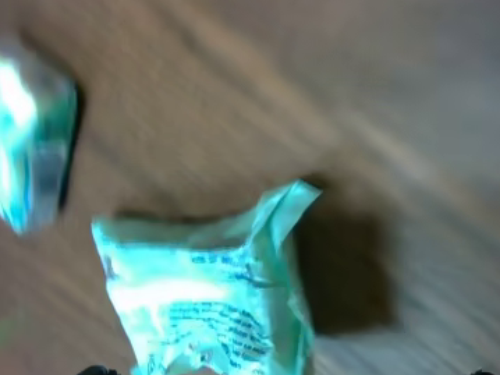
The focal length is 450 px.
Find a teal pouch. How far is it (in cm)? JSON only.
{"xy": [14, 95], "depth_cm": 17.7}
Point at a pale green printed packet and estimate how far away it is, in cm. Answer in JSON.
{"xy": [202, 282], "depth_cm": 14.2}
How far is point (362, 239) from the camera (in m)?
0.150
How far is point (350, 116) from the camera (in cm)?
13.9
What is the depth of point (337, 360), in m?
0.170
